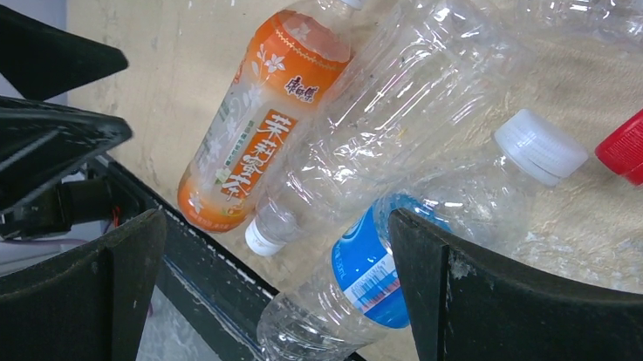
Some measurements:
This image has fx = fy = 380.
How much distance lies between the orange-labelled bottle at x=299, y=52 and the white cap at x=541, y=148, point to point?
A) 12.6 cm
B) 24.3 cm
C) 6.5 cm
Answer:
A
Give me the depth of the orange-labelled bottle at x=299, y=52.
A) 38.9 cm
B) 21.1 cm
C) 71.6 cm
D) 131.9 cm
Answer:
B
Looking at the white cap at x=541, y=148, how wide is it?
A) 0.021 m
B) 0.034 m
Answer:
A
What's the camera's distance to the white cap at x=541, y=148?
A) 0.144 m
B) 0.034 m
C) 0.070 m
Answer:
A
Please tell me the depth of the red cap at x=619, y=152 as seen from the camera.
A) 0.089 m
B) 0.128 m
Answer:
B
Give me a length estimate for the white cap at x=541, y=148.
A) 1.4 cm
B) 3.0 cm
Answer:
B
